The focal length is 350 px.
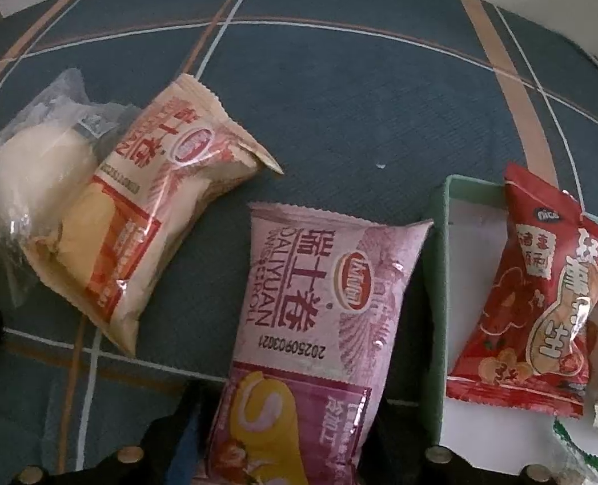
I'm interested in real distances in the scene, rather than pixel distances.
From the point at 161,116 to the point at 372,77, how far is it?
0.413ft

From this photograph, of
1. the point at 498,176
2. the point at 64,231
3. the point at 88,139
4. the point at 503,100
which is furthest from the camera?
the point at 503,100

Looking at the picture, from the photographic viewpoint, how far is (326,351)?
0.287 ft

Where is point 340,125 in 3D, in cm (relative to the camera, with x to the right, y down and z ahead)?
(2.1, -5.9, 16.9)

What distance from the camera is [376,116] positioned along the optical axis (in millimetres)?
173

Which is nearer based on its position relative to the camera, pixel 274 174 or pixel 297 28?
pixel 274 174

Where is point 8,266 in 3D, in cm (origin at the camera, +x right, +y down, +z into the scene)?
(-12.3, 0.5, 11.3)

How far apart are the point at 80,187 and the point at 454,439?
169mm

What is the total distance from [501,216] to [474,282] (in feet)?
0.117

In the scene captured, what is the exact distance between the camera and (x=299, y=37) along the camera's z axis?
20.4 cm

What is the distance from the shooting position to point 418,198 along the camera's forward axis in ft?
0.501

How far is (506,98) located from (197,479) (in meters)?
0.264

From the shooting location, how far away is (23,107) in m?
0.181

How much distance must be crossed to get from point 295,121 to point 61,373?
0.157 m

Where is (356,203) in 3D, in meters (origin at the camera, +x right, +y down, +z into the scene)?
(0.024, -0.017, 0.150)

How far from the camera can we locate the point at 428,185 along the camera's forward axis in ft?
0.513

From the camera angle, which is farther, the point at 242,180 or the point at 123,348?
the point at 242,180

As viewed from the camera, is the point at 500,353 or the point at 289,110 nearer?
the point at 500,353

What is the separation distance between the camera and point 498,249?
14.0 cm

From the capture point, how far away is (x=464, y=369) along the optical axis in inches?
4.46

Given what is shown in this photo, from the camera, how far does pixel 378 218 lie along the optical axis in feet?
0.482

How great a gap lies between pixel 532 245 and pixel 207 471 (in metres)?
0.127

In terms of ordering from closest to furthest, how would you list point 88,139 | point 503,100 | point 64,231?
point 64,231
point 88,139
point 503,100
